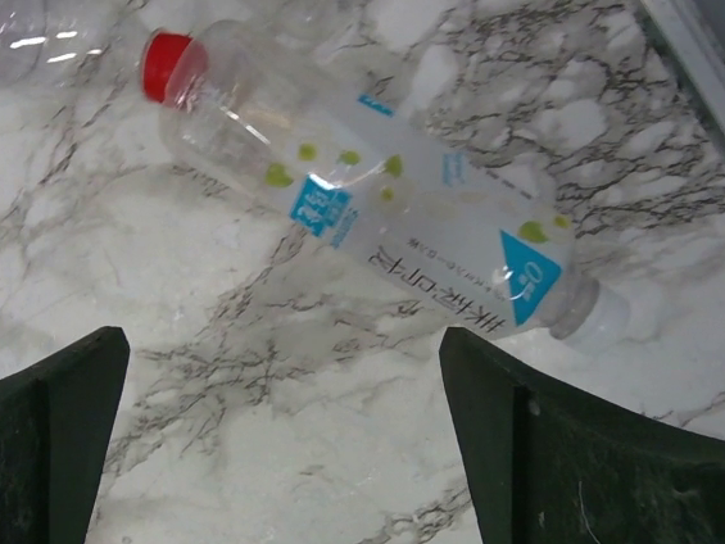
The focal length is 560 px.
point (267,313) distance from lens: 0.29 m
estimated depth of point (81,498): 0.11 m
shallower of point (240,148) and point (648,408): Point (240,148)
